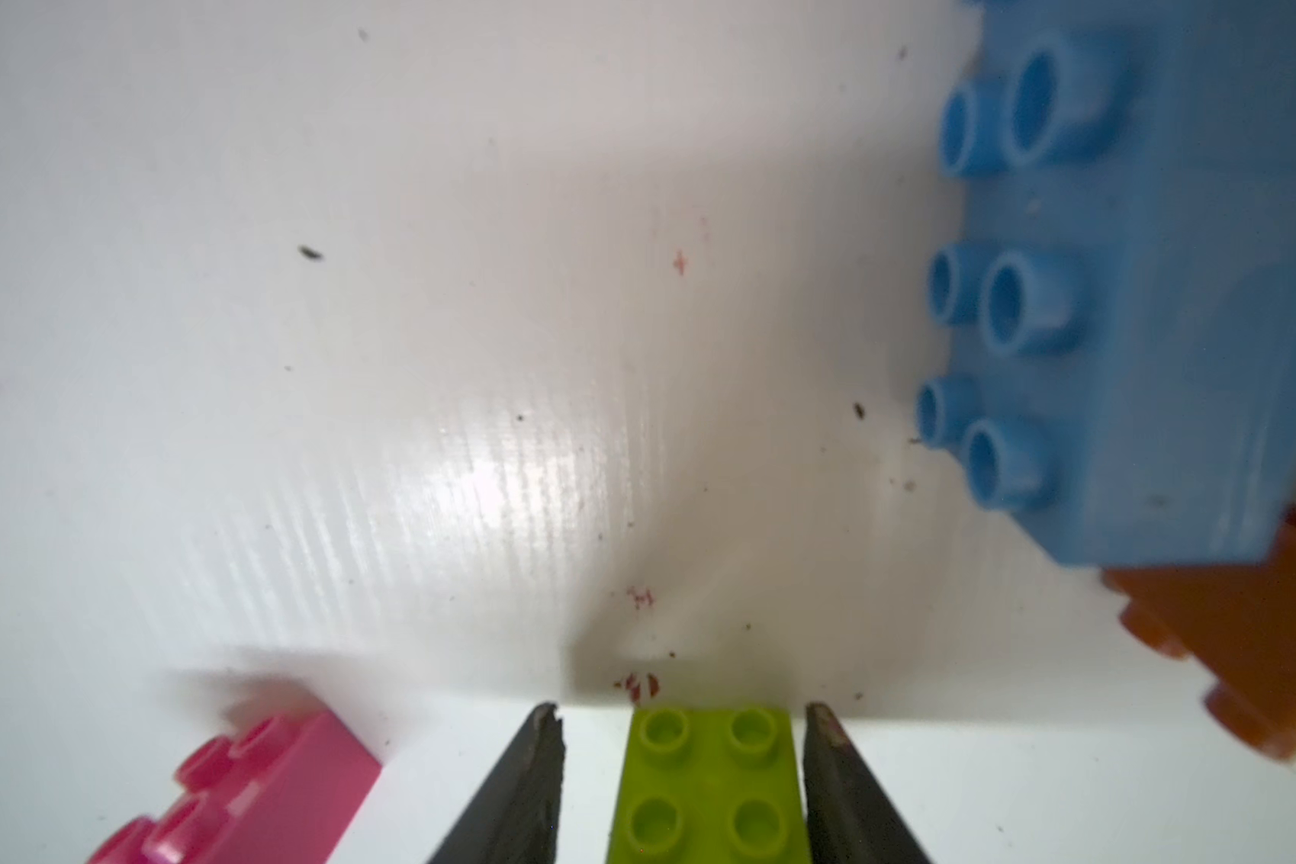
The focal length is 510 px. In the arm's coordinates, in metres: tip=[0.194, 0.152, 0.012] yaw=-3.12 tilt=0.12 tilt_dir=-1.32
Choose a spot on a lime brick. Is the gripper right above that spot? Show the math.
Lime brick: pixel (709, 809)
Spot straight below the gripper: (680, 743)
Gap right in the image ≈ 0.005 m
Gap up in the image ≈ 0.007 m, after correcting for the viewing angle (in raw pixels, the point is below the landing spot)
Image right, in the arm's axes = (cos(yaw), sin(yaw)) = (cos(-3.12), sin(-3.12)) = (-1.000, -0.022)
Image up, in the arm's axes = (-sin(yaw), cos(yaw)) = (0.022, -1.000)
Move = gap right × image right + gap up × image up = 0.005 × (-1.000, -0.022) + 0.007 × (0.022, -1.000) = (-0.005, -0.007) m
New position = tip + move = (0.194, 0.152) + (-0.005, -0.007) = (0.189, 0.145) m
Length of the move = √((-0.005)² + (-0.007)²) = 0.009 m
Lined up (within 0.02 m)? 0.009 < 0.02, so yes
